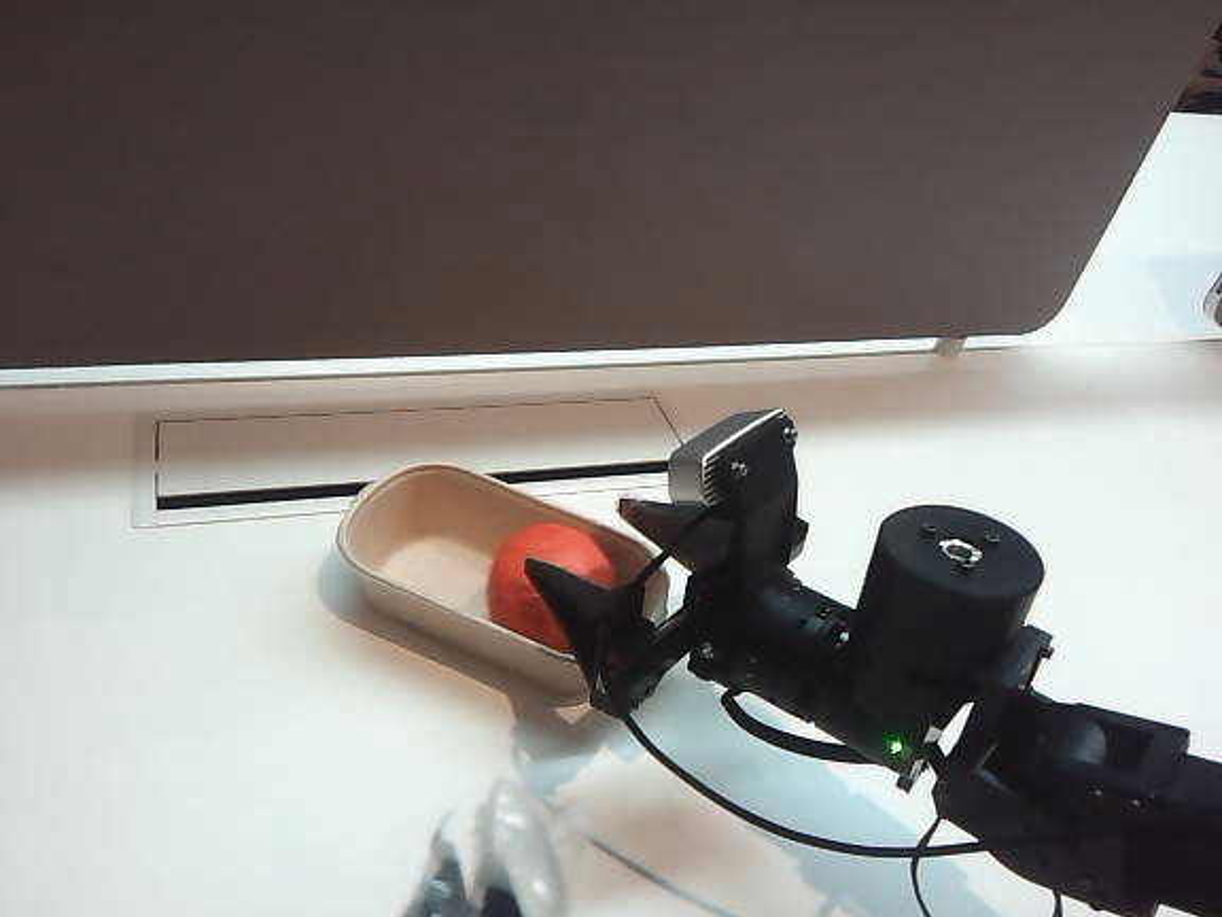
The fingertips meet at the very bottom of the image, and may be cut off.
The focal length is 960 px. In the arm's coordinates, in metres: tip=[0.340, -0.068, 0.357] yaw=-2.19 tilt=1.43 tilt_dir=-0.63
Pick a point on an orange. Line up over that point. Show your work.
Orange: pixel (518, 593)
Where the gripper would land: below the image
Gap right in the image ≈ 0.008 m
Gap up in the image ≈ 0.340 m
Image right, in the arm's axes = (cos(yaw), sin(yaw)) = (cos(-2.19), sin(-2.19)) = (-0.580, -0.814)
Image up, in the arm's axes = (-sin(yaw), cos(yaw)) = (0.814, -0.580)
Move = gap right * image right + gap up * image up = 0.008 * (-0.580, -0.814) + 0.340 * (0.814, -0.580) = (0.272, -0.204) m
Target = tip + move = (0.340, -0.068) + (0.272, -0.204) = (0.612, -0.272) m
Length of the move = sqrt(0.272^2 + (-0.204)^2) = 0.340 m
Lined up to begin with (within 0.02 m)? 0.340 >= 0.02, so no
